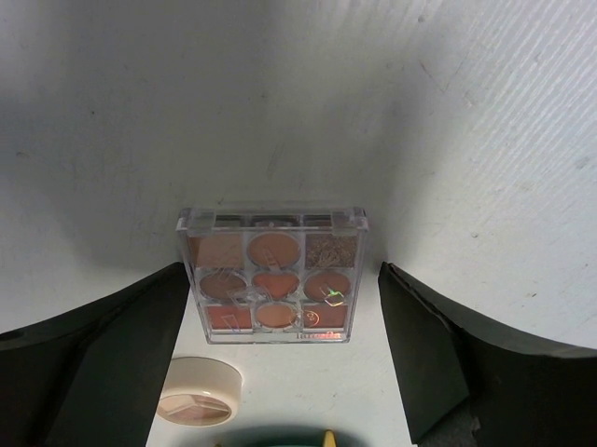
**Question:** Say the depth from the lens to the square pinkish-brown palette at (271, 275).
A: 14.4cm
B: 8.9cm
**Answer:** A

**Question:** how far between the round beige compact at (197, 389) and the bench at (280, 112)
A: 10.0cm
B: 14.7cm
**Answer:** B

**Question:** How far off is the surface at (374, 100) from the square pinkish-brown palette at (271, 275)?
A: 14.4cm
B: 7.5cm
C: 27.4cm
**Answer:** B

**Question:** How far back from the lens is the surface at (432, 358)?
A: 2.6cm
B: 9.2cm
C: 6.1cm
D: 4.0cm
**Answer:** B

